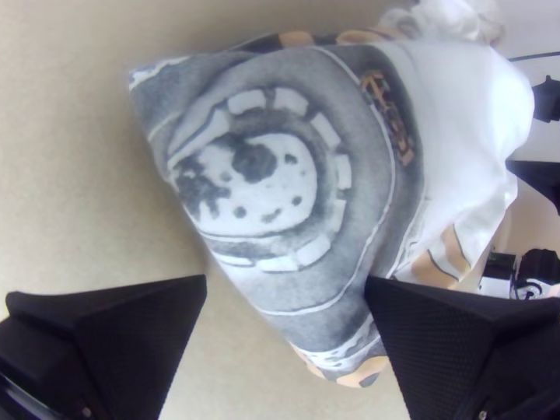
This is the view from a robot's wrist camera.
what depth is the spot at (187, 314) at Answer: 91 mm
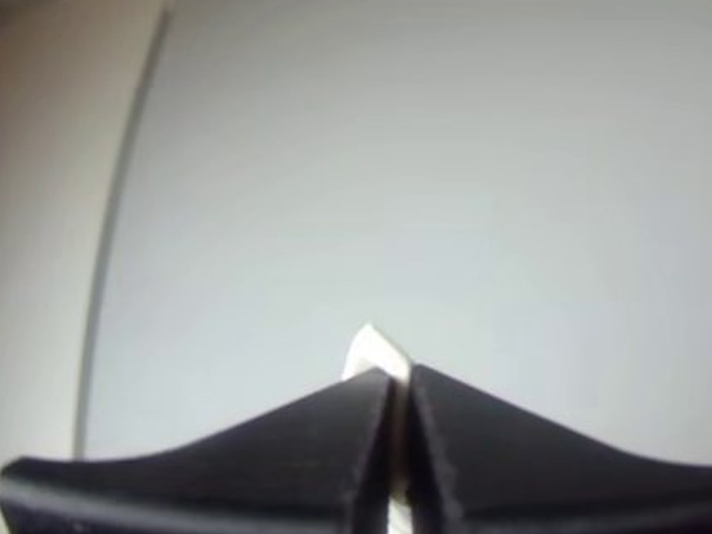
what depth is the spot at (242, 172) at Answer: 660 mm
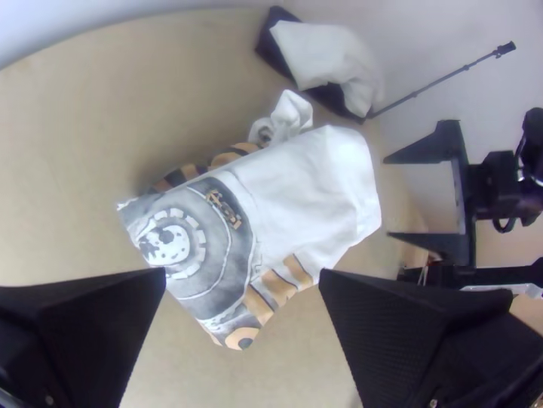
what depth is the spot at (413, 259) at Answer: 560 mm
